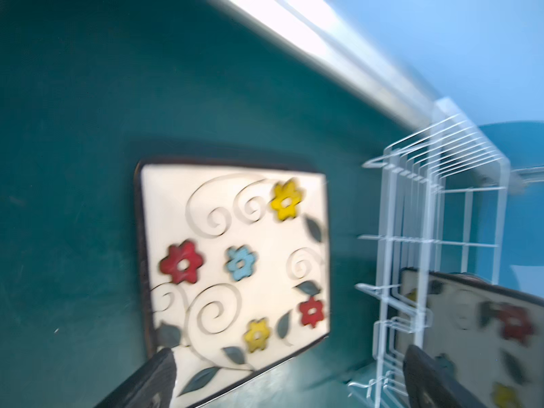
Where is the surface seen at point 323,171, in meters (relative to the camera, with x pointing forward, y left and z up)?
(0.319, -0.073, 0.040)

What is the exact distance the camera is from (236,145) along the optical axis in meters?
0.253

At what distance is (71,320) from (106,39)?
0.670 feet

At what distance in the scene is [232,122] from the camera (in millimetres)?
253

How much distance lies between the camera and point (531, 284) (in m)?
0.606

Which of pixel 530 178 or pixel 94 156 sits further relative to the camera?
pixel 530 178

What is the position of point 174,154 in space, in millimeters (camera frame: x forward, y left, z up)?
(220, 88, 41)

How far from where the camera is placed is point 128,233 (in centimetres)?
19.8

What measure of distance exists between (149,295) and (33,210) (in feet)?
0.312

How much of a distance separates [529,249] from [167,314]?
0.962 m

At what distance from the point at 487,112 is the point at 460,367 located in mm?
388

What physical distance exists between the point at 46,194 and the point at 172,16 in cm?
17.4

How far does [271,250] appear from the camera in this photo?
0.824 feet

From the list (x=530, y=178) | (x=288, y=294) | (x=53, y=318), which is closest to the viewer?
(x=53, y=318)

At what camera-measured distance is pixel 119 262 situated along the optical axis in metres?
0.194

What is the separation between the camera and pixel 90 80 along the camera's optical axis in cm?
19.5

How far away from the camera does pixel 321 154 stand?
318mm

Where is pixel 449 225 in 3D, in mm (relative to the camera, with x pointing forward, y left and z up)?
(556, -461, -54)

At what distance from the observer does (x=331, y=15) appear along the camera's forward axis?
225 millimetres

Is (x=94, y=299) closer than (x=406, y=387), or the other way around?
(x=406, y=387)

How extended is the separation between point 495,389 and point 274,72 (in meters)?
0.422

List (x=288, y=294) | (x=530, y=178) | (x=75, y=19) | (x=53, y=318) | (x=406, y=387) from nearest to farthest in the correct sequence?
(x=406, y=387) → (x=53, y=318) → (x=75, y=19) → (x=288, y=294) → (x=530, y=178)

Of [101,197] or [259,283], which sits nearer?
[101,197]
